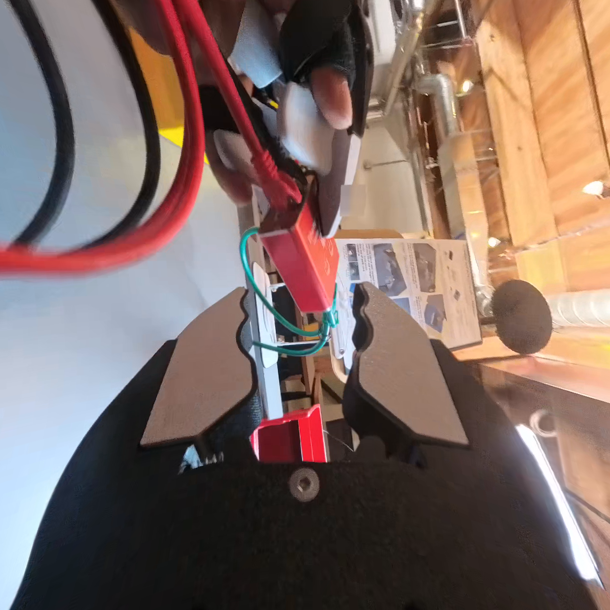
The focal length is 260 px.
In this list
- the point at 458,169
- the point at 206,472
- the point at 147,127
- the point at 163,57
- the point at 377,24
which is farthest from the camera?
the point at 377,24

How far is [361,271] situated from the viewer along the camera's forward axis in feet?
1.88

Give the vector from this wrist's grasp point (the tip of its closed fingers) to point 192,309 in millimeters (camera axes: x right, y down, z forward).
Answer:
(-114, 13, 116)

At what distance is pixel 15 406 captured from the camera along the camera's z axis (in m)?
0.10

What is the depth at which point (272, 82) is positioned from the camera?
15.2cm

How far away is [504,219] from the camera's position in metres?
3.43

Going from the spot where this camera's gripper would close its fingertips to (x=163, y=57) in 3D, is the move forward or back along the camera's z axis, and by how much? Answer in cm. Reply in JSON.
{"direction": "forward", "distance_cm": 6.9}

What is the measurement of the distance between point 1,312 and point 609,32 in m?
3.94

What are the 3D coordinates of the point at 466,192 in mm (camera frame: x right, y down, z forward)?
(1916, -1333, 3030)

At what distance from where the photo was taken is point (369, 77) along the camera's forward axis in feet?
0.45

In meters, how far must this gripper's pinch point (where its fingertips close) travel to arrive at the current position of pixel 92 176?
0.15

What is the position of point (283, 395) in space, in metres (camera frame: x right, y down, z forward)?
(-0.172, 0.736, 2.078)

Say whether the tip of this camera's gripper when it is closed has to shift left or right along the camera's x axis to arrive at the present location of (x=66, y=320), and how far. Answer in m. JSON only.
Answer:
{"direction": "left", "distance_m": 0.121}

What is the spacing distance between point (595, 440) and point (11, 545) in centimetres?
382.7

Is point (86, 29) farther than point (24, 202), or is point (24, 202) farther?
point (86, 29)

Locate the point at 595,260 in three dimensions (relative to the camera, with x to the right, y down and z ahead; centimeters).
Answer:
(269.9, -41.7, 237.5)

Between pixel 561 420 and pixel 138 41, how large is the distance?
4.03 metres

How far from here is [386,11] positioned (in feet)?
14.03

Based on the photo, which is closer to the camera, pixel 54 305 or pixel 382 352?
pixel 382 352

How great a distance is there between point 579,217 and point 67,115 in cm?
371.7

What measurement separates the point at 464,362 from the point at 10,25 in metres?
3.58

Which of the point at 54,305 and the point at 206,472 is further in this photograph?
the point at 54,305

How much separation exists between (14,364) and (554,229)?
389.9cm

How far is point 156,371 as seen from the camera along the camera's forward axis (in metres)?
0.08

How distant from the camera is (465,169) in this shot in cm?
304.4

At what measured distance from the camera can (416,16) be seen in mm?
3215

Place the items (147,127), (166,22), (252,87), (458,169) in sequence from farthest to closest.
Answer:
(458,169) > (147,127) > (252,87) > (166,22)
